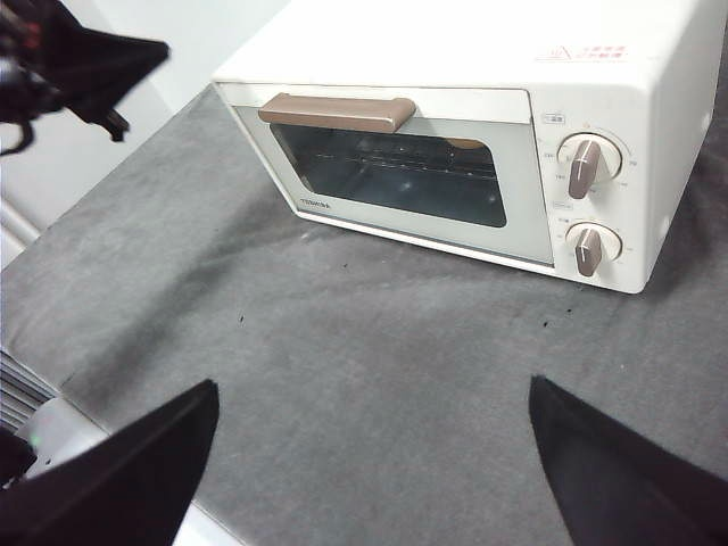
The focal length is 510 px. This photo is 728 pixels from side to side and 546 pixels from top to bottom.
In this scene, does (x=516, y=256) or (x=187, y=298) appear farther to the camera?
(x=187, y=298)

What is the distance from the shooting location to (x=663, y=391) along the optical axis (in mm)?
355

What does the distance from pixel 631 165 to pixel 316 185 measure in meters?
0.317

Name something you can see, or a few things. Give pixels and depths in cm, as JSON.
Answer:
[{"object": "dark grey table cloth", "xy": [375, 354], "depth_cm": 45.4}]

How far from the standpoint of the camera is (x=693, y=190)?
0.452 metres

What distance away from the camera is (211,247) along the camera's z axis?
2.107 feet

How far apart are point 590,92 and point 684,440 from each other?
228 millimetres

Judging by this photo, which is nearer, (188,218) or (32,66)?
(32,66)

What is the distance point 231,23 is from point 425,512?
110.8cm

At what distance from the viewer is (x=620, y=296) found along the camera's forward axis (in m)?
0.411

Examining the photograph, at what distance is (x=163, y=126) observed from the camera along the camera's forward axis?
0.933 m

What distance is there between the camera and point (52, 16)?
0.371m

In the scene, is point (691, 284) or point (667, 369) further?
point (691, 284)

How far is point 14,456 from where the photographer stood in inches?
19.29

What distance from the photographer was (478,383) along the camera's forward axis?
40.5cm

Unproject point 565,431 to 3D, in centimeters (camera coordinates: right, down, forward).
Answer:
(3.8, 3.1, 10.1)

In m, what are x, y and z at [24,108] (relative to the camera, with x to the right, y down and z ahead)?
(-0.270, -0.126, 0.397)

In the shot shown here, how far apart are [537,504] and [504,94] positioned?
0.857 ft
